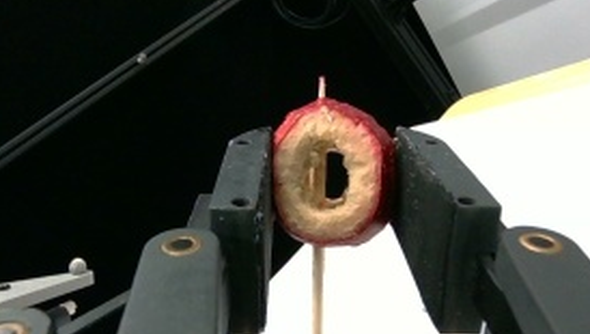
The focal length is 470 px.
How far away from the viewer does the spot at pixel [214, 18] sit?
1) 10.1 m
2) 1.4 m
3) 5.2 m
4) 2.6 m
2) 1.4 m

Say whether the spot at pixel [580, 126] is located less than 0.8 m from the camera that shot this.
1) Yes
2) No
1) Yes

Give the depth of the spot at pixel [382, 332] relative to the camera.
1) 0.3 m
2) 0.1 m
3) 0.2 m
1) 0.3 m

Does the spot at pixel [1, 169] or the spot at pixel [212, 100] sit farther from the camera?
1) the spot at pixel [212, 100]
2) the spot at pixel [1, 169]
1) the spot at pixel [212, 100]

need distance the spot at pixel [580, 126] to the spot at pixel [212, 100]
1) 0.6 m
2) 1.1 m
2) 1.1 m

depth from camera for the spot at pixel [141, 85]
1) 2.0 m
2) 1.3 m
2) 1.3 m

Find the depth of the spot at pixel [147, 199].
1) 1.3 m
2) 3.9 m
3) 2.2 m
4) 0.7 m
1) 1.3 m

